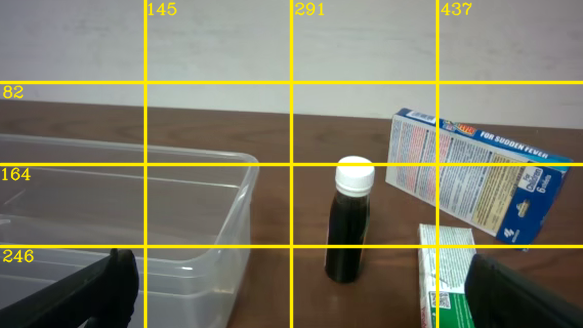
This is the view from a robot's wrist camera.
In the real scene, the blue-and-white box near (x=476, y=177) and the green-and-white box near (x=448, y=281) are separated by 12.4 cm, point to point.
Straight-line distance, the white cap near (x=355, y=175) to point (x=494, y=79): 44.9 cm.
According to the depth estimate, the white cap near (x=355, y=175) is 24.6 cm from the camera.
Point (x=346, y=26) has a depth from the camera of 52.6 cm.
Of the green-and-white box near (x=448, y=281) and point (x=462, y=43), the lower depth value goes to the green-and-white box near (x=448, y=281).
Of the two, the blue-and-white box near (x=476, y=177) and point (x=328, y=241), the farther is the blue-and-white box near (x=476, y=177).
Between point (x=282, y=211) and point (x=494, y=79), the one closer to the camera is point (x=282, y=211).
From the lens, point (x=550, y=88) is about 54.4 cm away.
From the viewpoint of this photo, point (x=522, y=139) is 53.7 cm away.
